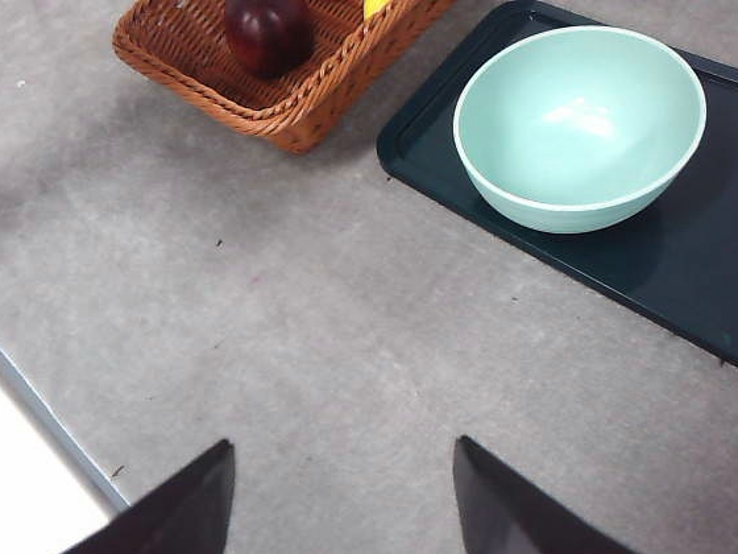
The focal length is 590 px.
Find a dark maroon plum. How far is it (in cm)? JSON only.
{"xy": [266, 33], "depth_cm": 40.4}
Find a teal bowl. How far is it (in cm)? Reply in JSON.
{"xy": [579, 125], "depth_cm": 36.0}
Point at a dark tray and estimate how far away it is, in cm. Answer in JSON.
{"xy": [700, 263], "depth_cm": 31.1}
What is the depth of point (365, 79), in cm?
41.2
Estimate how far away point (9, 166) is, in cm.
49.6
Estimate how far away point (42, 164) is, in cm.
48.7
